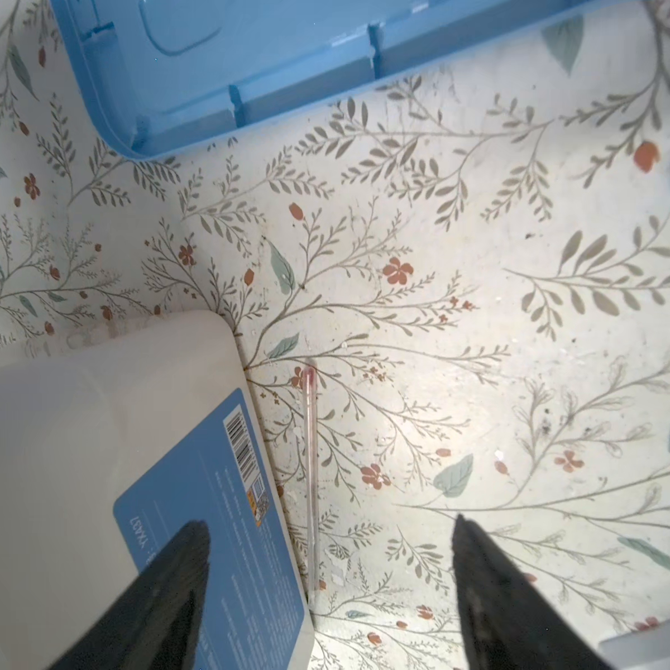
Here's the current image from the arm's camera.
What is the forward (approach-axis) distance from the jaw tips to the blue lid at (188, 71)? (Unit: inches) 6.9
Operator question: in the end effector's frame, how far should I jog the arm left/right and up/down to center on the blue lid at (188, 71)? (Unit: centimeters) left 7.3, up 11.1
